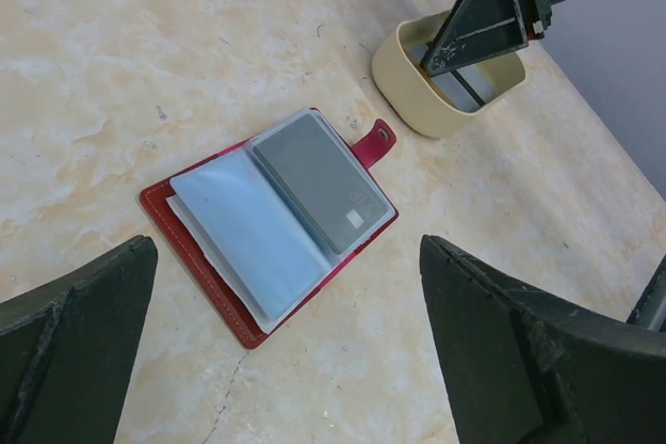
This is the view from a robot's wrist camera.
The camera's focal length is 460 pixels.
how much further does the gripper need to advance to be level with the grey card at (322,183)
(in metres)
That'd be 0.113 metres.
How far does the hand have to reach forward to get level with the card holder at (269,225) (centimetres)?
7.5 centimetres ahead.
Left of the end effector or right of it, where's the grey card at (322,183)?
That's right.
